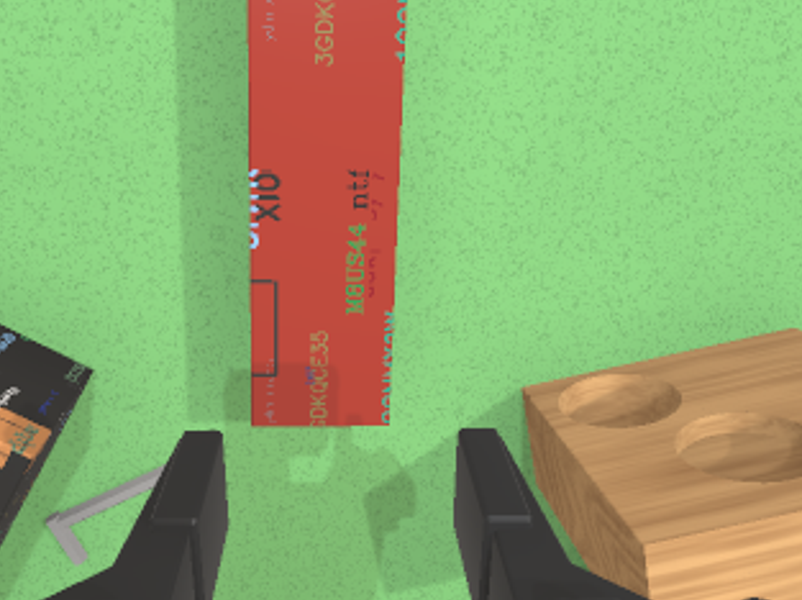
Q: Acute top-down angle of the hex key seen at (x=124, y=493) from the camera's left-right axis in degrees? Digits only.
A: 24
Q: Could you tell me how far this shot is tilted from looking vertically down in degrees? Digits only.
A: 19
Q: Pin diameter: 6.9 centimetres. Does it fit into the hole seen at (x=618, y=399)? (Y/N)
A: N
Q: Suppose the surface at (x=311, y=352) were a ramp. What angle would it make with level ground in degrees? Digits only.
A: 0
